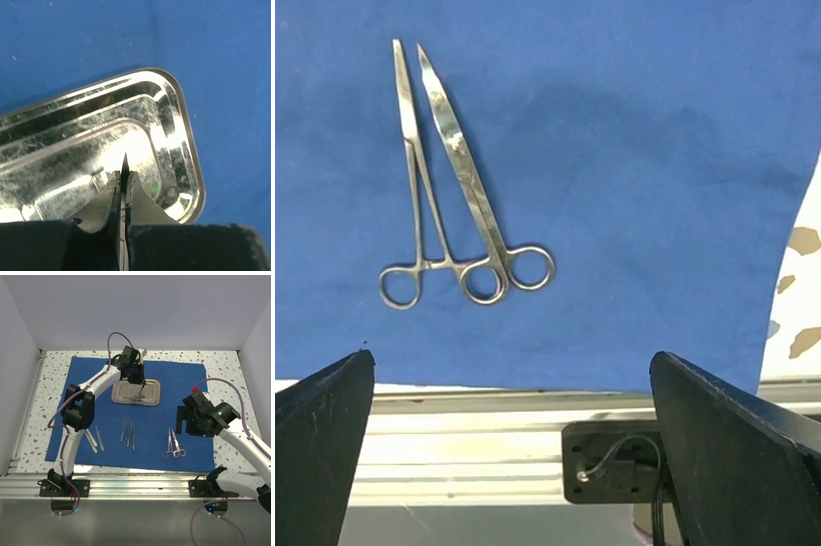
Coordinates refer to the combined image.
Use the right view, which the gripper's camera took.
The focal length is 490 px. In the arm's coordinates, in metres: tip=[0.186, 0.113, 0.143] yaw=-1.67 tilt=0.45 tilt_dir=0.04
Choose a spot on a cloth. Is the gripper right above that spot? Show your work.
Cloth: at (668, 138)
Spot straight below the gripper: (531, 239)
Error right in the picture ≈ 0.066 m
Error up in the picture ≈ 0.053 m
Picture right, in the arm's axes = (cos(yaw), sin(yaw)) = (cos(-1.67), sin(-1.67)) = (-0.099, -0.995)
Picture up, in the arm's axes = (-sin(yaw), cos(yaw)) = (0.995, -0.099)
Move = error right × picture right + error up × picture up = 0.066 × (-0.099, -0.995) + 0.053 × (0.995, -0.099) = (0.046, -0.071) m
Goal = tip + move = (0.186, 0.113) + (0.046, -0.071) = (0.232, 0.042) m
Length of the move = √(0.046² + (-0.071)²) = 0.085 m
Lined up (within 0.02 m)? 0.085 ≥ 0.02, so no
